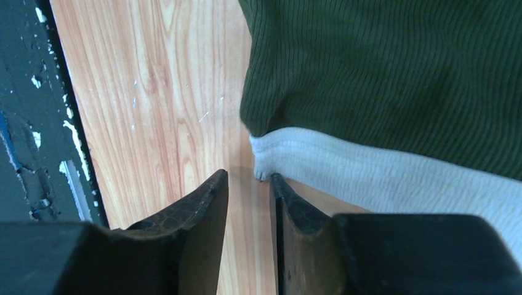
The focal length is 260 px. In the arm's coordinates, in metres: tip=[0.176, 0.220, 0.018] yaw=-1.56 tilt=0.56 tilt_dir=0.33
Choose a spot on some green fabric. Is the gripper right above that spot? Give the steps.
Green fabric: at (390, 74)
Going straight down, the gripper lands at: (250, 172)
Error right in the picture ≈ 0.067 m
Error up in the picture ≈ 0.057 m
Picture right, in the arm's axes = (cos(yaw), sin(yaw)) = (cos(-1.56), sin(-1.56)) = (0.011, -1.000)
Picture up, in the arm's axes = (-sin(yaw), cos(yaw)) = (1.000, 0.011)
Move = error right × picture right + error up × picture up = 0.067 × (0.011, -1.000) + 0.057 × (1.000, 0.011) = (0.058, -0.066) m
Goal = tip + move = (0.176, 0.220) + (0.058, -0.066) = (0.234, 0.154) m
Length of the move = √(0.058² + (-0.066)²) = 0.088 m
Lined up (within 0.02 m)? 0.088 ≥ 0.02, so no
